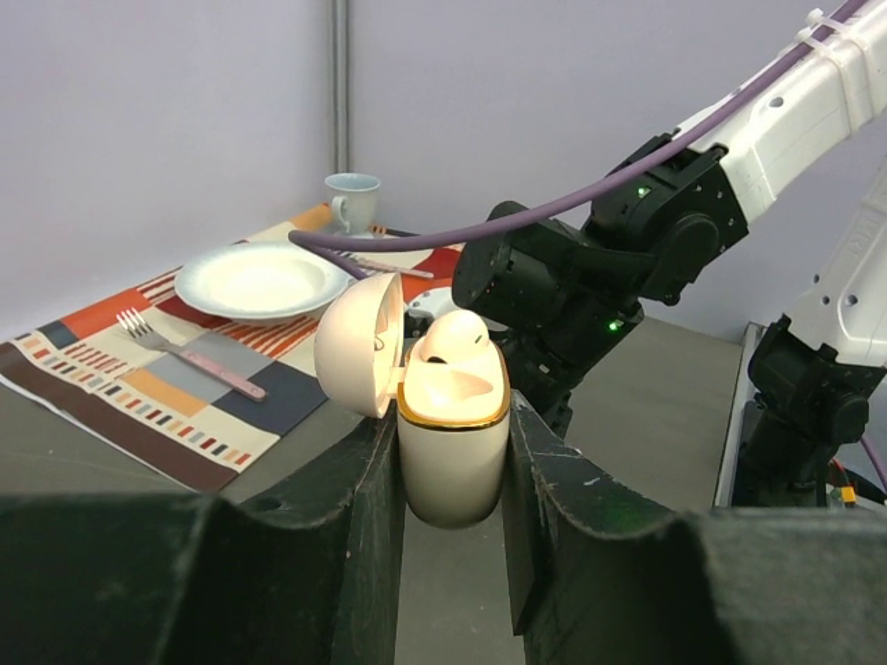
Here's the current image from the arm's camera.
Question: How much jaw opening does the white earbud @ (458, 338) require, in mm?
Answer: I'd put it at 14 millimetres.

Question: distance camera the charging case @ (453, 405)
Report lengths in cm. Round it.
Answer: It's about 10 centimetres away.

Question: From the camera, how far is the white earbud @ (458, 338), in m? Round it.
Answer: It's 0.11 metres away.

